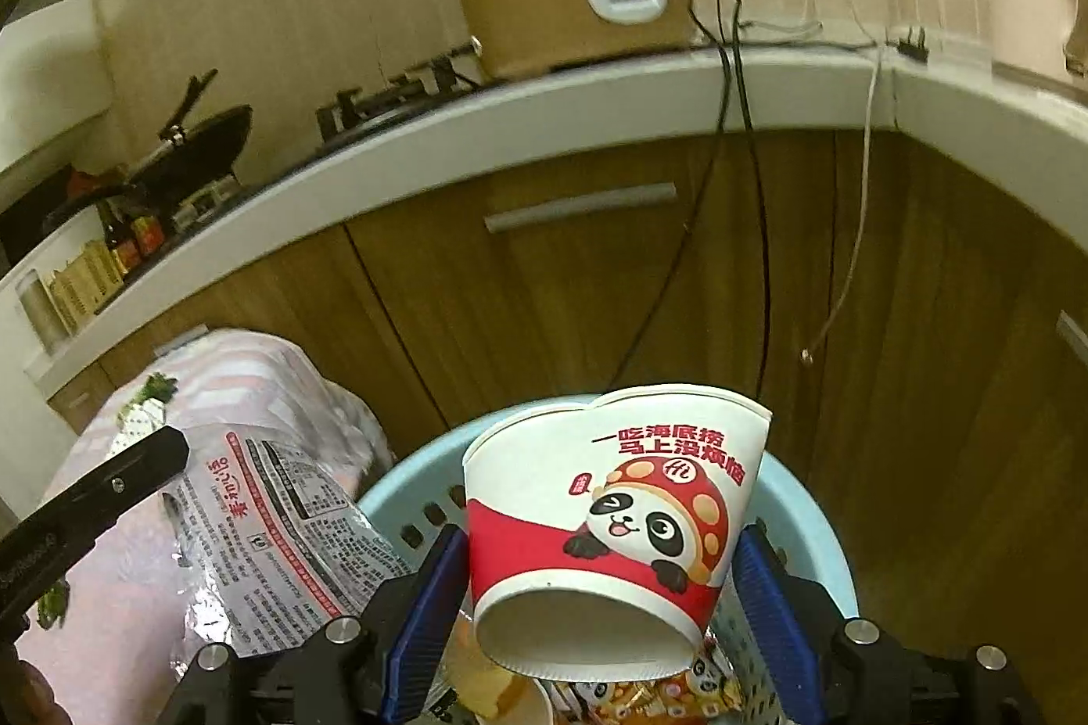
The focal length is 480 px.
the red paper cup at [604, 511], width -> The red paper cup at [604, 511]: about 6.5 centimetres.
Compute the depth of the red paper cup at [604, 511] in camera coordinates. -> Depth: 9.9 centimetres.
